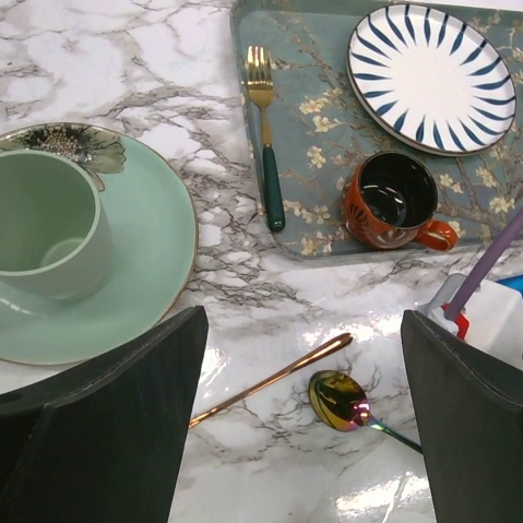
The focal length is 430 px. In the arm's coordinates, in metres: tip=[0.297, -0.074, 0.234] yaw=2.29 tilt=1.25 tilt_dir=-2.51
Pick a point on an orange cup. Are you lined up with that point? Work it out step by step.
Orange cup: at (391, 191)
Spot straight below the gripper: (244, 383)
Gap right in the picture: about 0.125 m
Gap up in the picture: about 0.175 m
Picture right, in the arm's axes = (cos(yaw), sin(yaw)) = (cos(2.29), sin(2.29)) = (-0.659, 0.752)
Picture up, in the arm's axes = (-sin(yaw), cos(yaw)) = (-0.752, -0.659)
Move = gap right * picture right + gap up * picture up = 0.125 * (-0.659, 0.752) + 0.175 * (-0.752, -0.659) = (-0.214, -0.021) m
Target = tip + move = (0.297, -0.074) + (-0.214, -0.021) = (0.083, -0.095) m
Distance to move = sqrt((-0.214)^2 + (-0.021)^2) = 0.215 m
Lined up (within 0.02 m)? 0.215 >= 0.02, so no
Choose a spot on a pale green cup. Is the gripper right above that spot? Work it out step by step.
Pale green cup: at (36, 223)
Spot straight below the gripper: (244, 383)
Gap right in the picture: about -0.156 m
Gap up in the picture: about 0.102 m
Picture right, in the arm's axes = (cos(yaw), sin(yaw)) = (cos(2.29), sin(2.29)) = (-0.659, 0.752)
Picture up, in the arm's axes = (-sin(yaw), cos(yaw)) = (-0.752, -0.659)
Move = gap right * picture right + gap up * picture up = -0.156 * (-0.659, 0.752) + 0.102 * (-0.752, -0.659) = (0.026, -0.185) m
Target = tip + move = (0.297, -0.074) + (0.026, -0.185) = (0.323, -0.259) m
Distance to move = sqrt(0.026^2 + (-0.185)^2) = 0.187 m
Lined up (within 0.02 m)? 0.187 >= 0.02, so no
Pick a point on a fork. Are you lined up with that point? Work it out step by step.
Fork: at (260, 82)
Spot straight below the gripper: (244, 383)
Gap right in the picture: about -0.002 m
Gap up in the picture: about 0.288 m
Picture right, in the arm's axes = (cos(yaw), sin(yaw)) = (cos(2.29), sin(2.29)) = (-0.659, 0.752)
Picture up, in the arm's axes = (-sin(yaw), cos(yaw)) = (-0.752, -0.659)
Move = gap right * picture right + gap up * picture up = -0.002 * (-0.659, 0.752) + 0.288 * (-0.752, -0.659) = (-0.215, -0.191) m
Target = tip + move = (0.297, -0.074) + (-0.215, -0.191) = (0.082, -0.265) m
Distance to move = sqrt((-0.215)^2 + (-0.191)^2) = 0.288 m
Lined up (within 0.02 m)? 0.288 >= 0.02, so no
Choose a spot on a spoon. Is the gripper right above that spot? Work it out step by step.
Spoon: at (337, 397)
Spot straight below the gripper: (244, 383)
Gap right in the picture: about 0.069 m
Gap up in the picture: about -0.012 m
Picture right, in the arm's axes = (cos(yaw), sin(yaw)) = (cos(2.29), sin(2.29)) = (-0.659, 0.752)
Picture up, in the arm's axes = (-sin(yaw), cos(yaw)) = (-0.752, -0.659)
Move = gap right * picture right + gap up * picture up = 0.069 * (-0.659, 0.752) + (-0.012) * (-0.752, -0.659) = (-0.036, 0.060) m
Target = tip + move = (0.297, -0.074) + (-0.036, 0.060) = (0.261, -0.014) m
Distance to move = sqrt((-0.036)^2 + 0.060^2) = 0.070 m
Lined up (within 0.02 m)? 0.070 >= 0.02, so no
